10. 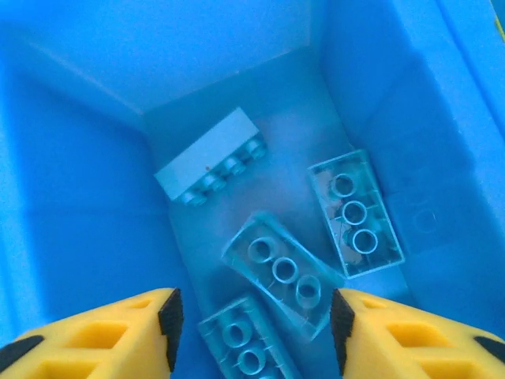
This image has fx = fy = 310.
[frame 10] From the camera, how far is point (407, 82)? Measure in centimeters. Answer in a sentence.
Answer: Along the camera's viewing axis, point (407, 82) is 9.9 cm out.
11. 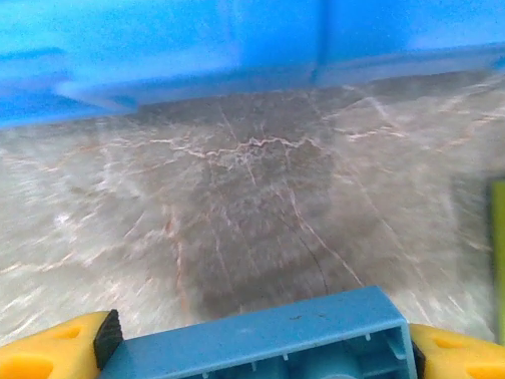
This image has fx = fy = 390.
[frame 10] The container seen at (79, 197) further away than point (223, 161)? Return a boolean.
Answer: false
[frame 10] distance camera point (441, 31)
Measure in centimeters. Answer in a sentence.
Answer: Point (441, 31) lies at roughly 8.6 cm from the camera.
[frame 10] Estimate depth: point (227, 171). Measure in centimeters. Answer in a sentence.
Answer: The distance between the camera and point (227, 171) comes out to 19.4 cm.
